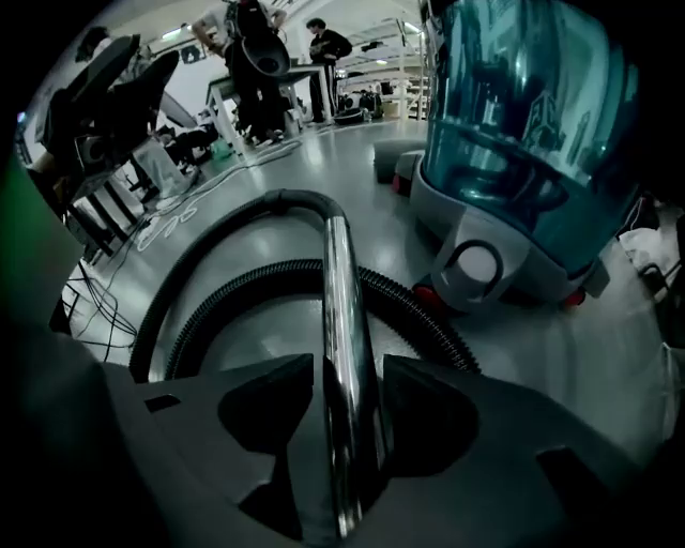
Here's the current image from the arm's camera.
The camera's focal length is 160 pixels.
**Distance from camera to the metal tube at (x=340, y=284): does it exceed 20 centimeters?**
no

**Distance from camera to the point at (x=380, y=334): does it exceed 40 centimeters?**
no

**Distance from camera to the point at (x=460, y=350): does it exceed 8 centimeters?**
yes

**Distance from camera to the point at (x=319, y=240): does it exceed 60 centimeters?**
no

**Distance from camera to the point at (x=431, y=260): does it exceed 55 centimeters?**
no

